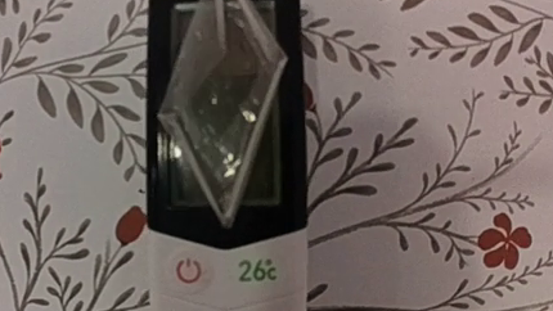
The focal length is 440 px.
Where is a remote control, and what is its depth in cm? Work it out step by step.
Location: (229, 283)
Edge pixels: (149, 222), (306, 222)
Span in the image = 306 − 149 = 157 px
Actual span ≈ 2.8 cm
Distance = focal length × actual span ÷ span in the image = 440 × 2.8 ÷ 157 = 7.8 cm
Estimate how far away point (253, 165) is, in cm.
7.6
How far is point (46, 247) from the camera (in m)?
0.107
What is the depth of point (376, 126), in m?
0.097
